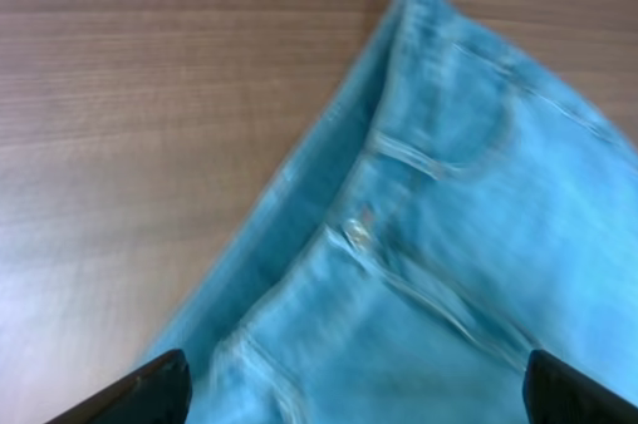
How close are the fingertips to the denim seen at <467, 236>, distance-wise?
[1] 32.3 cm [2] 22.3 cm [3] 67.9 cm [4] 46.8 cm
2
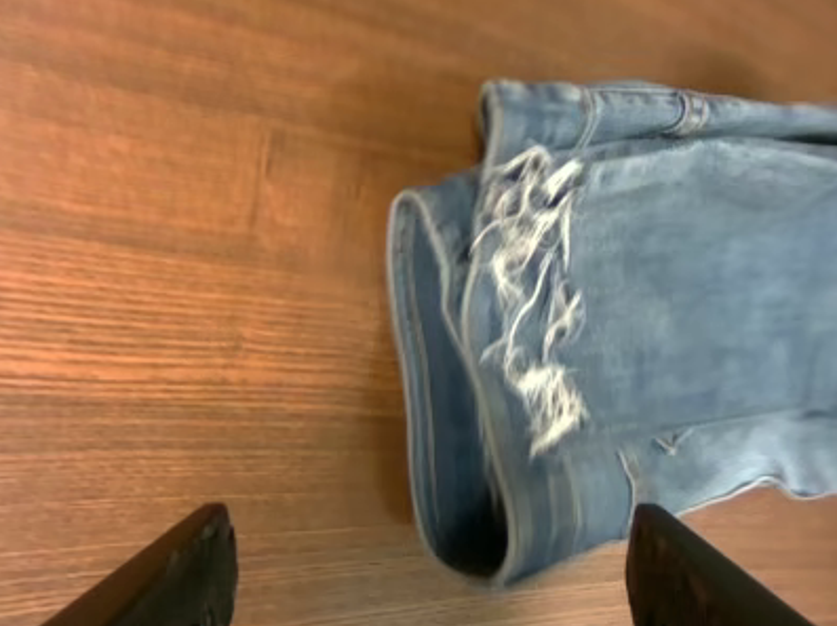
How close are the fingertips to the denim, distance-wise?
[1] 108.4 cm [2] 214.8 cm [3] 27.6 cm [4] 54.7 cm
3
